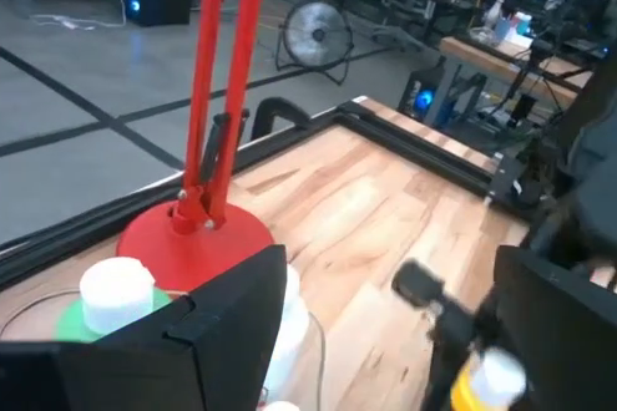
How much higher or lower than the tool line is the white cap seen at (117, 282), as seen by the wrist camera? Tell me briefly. Target offset 40 mm down.
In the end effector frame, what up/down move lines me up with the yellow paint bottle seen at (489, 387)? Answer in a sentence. I'd say 139 mm down.
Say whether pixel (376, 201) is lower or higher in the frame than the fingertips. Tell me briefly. In the frame, pixel (376, 201) appears higher than the fingertips.
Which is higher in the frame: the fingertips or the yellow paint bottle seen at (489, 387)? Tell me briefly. In the frame, the fingertips appear higher than the yellow paint bottle seen at (489, 387).
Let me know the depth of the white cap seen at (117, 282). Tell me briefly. 170 mm from the camera.
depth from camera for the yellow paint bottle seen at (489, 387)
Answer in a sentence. The yellow paint bottle seen at (489, 387) sits about 241 mm away.
